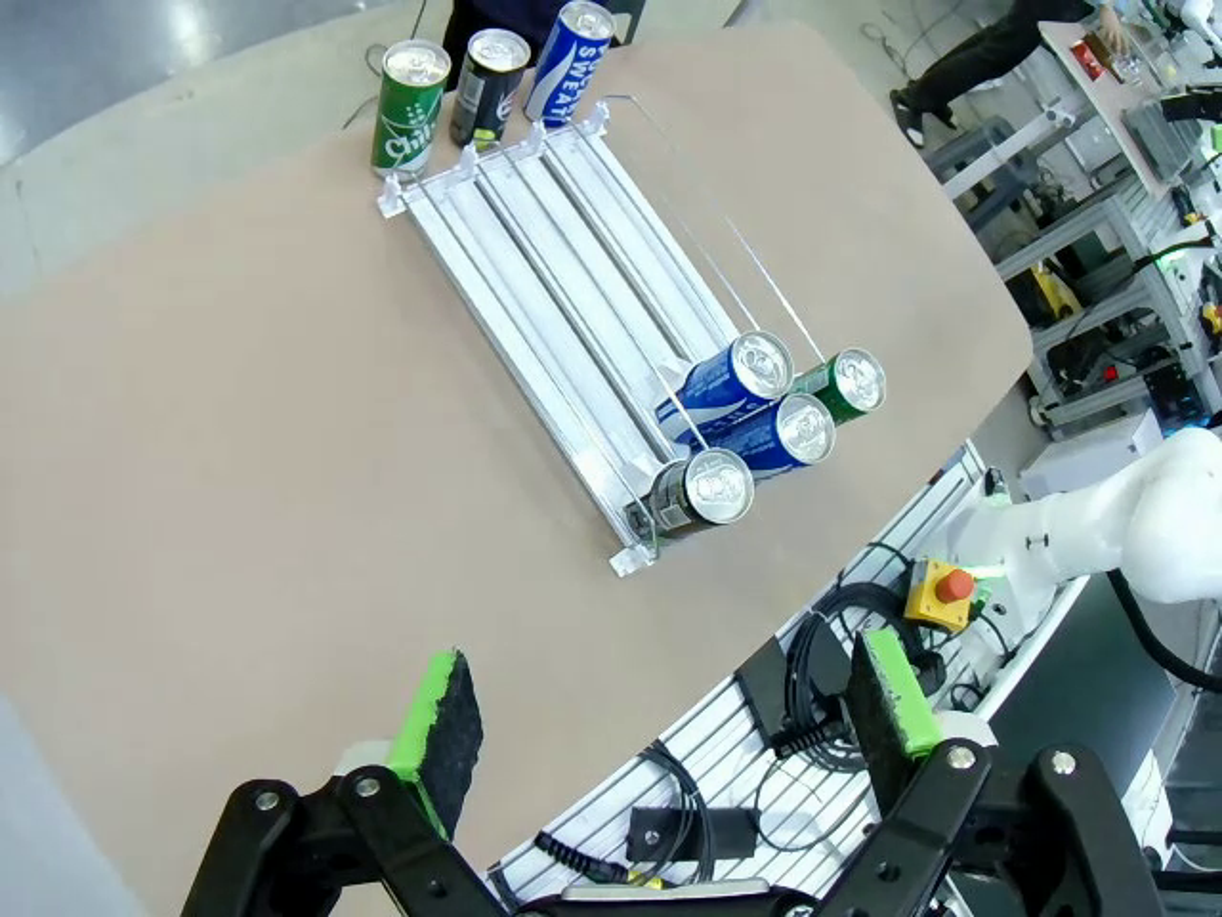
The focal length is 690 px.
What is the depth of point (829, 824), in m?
0.73
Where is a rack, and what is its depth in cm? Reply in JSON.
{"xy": [592, 304], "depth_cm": 59.5}
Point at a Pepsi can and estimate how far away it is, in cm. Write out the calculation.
Location: (736, 383)
Opposite edges: (706, 361), (742, 417)
Span in pixels = √((742 - 706)² + (417 - 361)²) = 67 px
Actual span ≈ 5.0 cm
Depth = focal length · actual span / span in pixels = 690 · 5.0 / 67 = 51.5 cm
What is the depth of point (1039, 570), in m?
0.74
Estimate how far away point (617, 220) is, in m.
0.62
